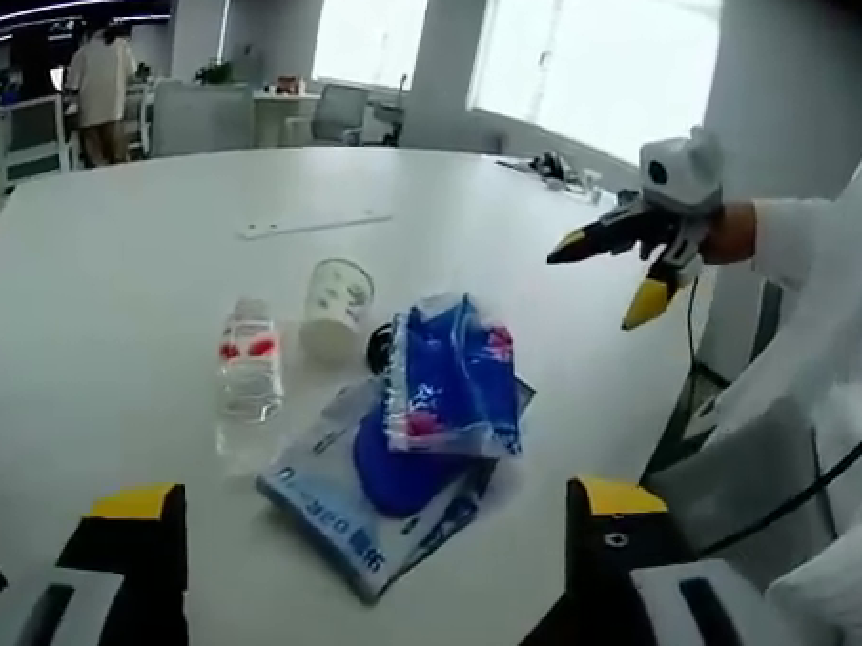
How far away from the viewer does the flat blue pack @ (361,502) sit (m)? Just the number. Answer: 0.244
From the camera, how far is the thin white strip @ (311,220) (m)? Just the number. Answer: 0.667
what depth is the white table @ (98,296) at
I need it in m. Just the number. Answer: 0.390
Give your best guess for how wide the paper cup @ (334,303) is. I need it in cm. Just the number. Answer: 5.9
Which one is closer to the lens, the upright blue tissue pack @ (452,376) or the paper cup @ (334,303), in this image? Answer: upright blue tissue pack
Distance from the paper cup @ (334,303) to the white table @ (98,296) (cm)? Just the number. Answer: 29.3
